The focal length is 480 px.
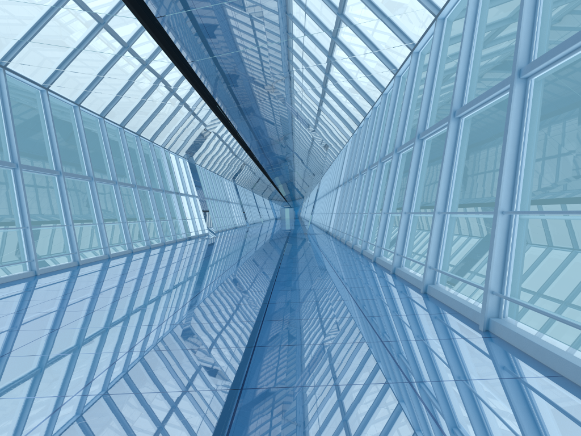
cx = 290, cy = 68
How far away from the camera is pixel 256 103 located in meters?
12.3

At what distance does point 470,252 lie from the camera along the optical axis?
23.4m

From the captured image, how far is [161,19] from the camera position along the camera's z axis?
255 inches

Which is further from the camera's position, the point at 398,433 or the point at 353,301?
the point at 353,301

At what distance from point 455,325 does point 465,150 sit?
77.0 feet

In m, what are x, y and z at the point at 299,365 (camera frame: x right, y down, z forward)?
(0.06, 2.04, 3.29)

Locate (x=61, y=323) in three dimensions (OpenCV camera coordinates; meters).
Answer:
(-2.37, 2.64, 4.97)

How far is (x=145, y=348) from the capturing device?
3896 millimetres

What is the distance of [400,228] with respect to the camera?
316 inches

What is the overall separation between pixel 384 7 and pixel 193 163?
67.2ft

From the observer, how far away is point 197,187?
2491cm

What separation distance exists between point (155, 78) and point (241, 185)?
4779 centimetres

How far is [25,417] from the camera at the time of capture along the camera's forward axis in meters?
2.59

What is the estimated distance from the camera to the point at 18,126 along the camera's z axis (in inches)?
1407

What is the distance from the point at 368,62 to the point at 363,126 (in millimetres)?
8011

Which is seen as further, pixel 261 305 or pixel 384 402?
pixel 261 305

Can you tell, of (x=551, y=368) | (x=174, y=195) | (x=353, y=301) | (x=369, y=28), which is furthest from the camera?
(x=174, y=195)

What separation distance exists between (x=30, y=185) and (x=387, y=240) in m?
25.6

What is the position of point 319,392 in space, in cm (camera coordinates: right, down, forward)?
(17, 188, 279)

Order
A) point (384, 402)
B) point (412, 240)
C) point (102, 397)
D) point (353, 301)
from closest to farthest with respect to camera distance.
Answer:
point (384, 402), point (102, 397), point (353, 301), point (412, 240)

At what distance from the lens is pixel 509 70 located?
34669mm

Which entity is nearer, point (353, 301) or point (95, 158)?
point (353, 301)

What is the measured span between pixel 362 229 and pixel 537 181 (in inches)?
622
